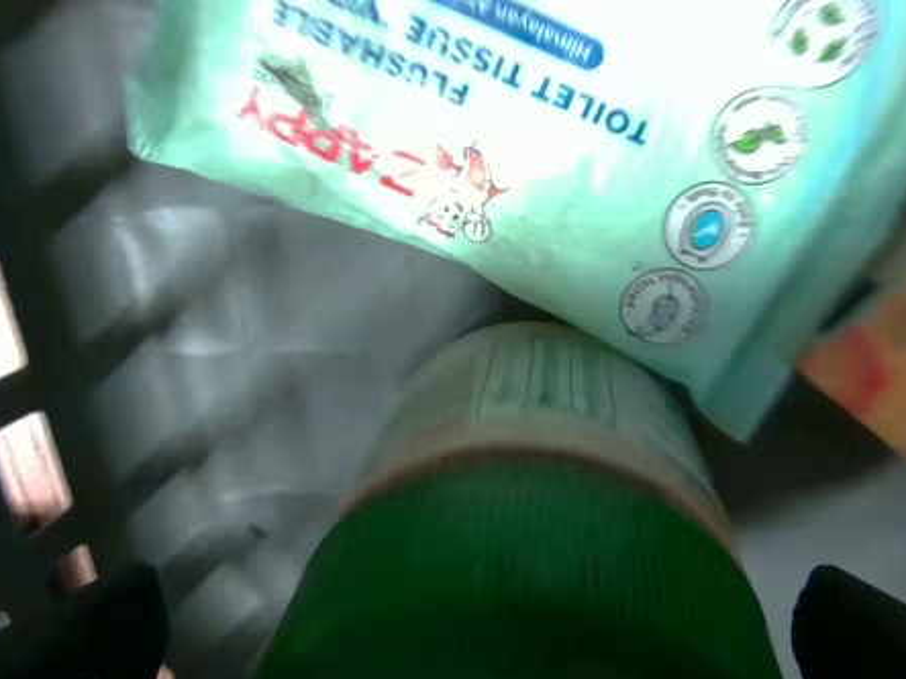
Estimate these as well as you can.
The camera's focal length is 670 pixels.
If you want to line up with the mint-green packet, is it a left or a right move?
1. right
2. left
1
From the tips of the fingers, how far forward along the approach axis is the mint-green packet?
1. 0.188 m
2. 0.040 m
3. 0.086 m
2
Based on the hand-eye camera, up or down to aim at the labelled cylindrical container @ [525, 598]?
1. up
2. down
1
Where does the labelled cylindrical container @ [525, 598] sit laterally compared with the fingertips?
0.006 m right.
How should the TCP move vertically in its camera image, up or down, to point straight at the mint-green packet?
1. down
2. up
2
